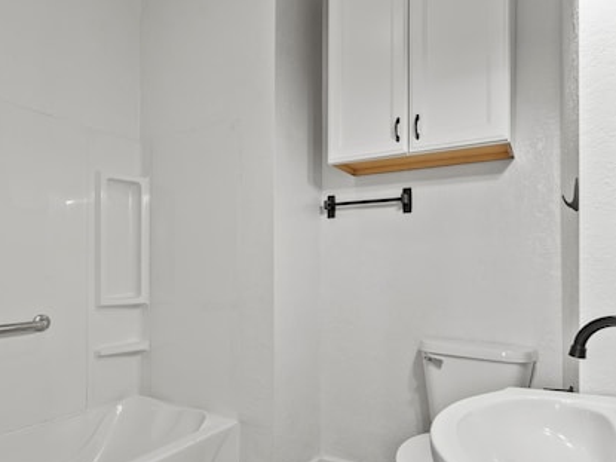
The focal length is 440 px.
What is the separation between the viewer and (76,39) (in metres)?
2.14

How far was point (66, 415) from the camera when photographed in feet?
6.32

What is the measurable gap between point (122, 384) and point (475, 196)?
77.4 inches

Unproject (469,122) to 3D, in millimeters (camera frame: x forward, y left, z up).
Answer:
(1792, -625, 415)

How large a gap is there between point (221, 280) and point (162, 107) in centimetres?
100

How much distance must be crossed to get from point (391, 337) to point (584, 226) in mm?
1032

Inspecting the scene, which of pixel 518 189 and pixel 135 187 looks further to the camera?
pixel 135 187

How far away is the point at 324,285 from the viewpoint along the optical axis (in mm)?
2312

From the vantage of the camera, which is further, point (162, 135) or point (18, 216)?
point (162, 135)

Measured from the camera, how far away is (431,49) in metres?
1.88

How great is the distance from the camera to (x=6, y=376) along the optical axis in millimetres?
1722

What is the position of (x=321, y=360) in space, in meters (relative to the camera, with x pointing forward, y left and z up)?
(2.29, -0.07, -0.69)

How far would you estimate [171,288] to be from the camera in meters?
2.23

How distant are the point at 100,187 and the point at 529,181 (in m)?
1.97

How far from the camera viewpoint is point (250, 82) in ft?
6.85

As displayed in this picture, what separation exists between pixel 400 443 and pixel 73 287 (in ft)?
5.69

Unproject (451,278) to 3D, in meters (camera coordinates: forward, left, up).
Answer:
(2.02, -0.65, -0.22)

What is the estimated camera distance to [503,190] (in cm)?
195

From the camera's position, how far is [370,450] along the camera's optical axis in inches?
84.0

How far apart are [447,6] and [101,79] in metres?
1.65
